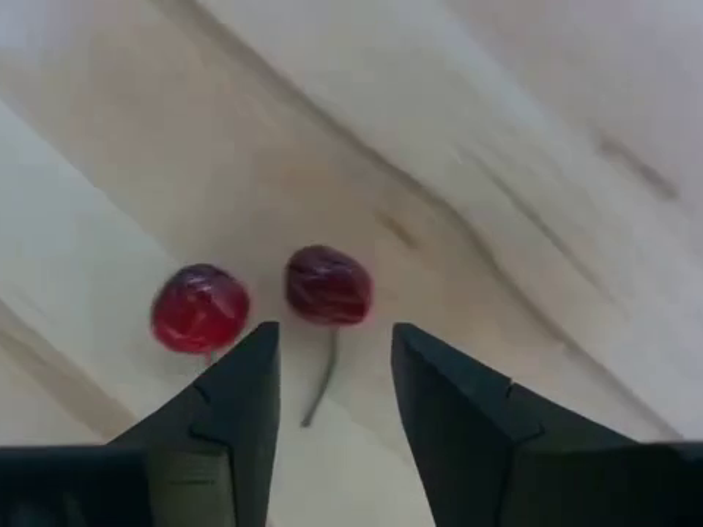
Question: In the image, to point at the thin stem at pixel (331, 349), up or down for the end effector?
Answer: down

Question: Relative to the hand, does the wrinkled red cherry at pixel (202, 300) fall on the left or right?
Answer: left

